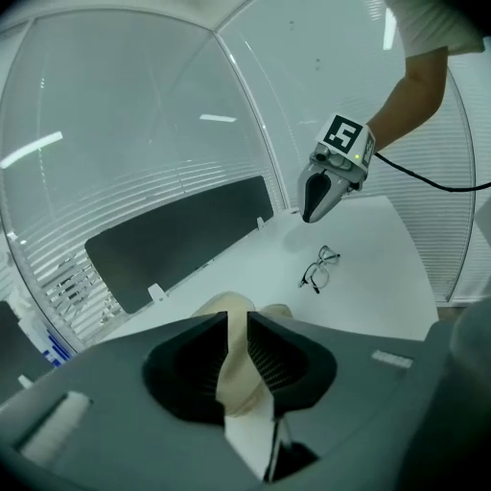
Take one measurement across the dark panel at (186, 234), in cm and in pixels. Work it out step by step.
Actual size: about 24.5 cm
Opposite edges: (167, 203), (204, 264)
Size in the image = sqrt((204 - 167)^2 + (264 - 203)^2) = 71 px
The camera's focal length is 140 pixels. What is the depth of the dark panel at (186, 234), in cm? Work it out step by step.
Depth = focal length * actual size / size in the image = 140 * 24.5 / 71 = 48.3 cm
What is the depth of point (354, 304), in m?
0.19
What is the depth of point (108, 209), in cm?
33.5
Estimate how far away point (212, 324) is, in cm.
8.5
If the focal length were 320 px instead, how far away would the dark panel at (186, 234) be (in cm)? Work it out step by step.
Depth = focal length * actual size / size in the image = 320 * 24.5 / 71 = 110.4 cm
